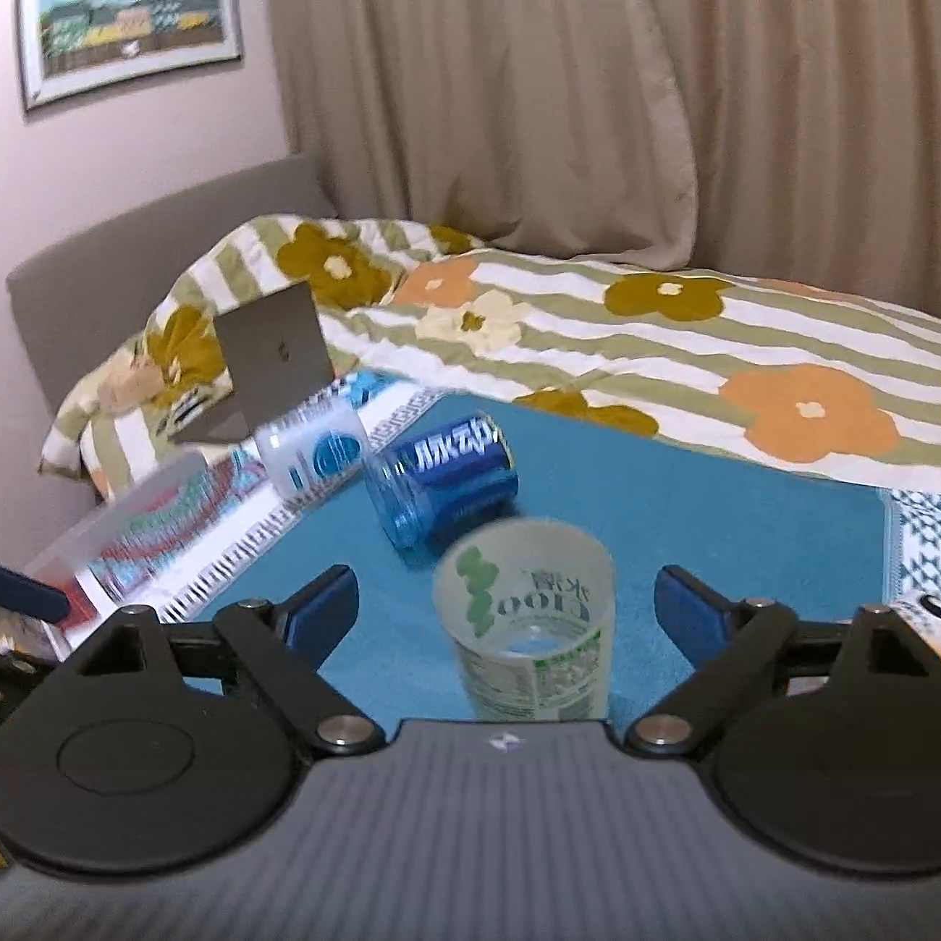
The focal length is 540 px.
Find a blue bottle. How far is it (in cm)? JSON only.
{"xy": [428, 481], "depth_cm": 31.6}
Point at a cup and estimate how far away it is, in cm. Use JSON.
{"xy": [524, 593], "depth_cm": 20.4}
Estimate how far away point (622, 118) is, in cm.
113.9
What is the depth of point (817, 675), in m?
0.08
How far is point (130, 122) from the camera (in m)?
1.02
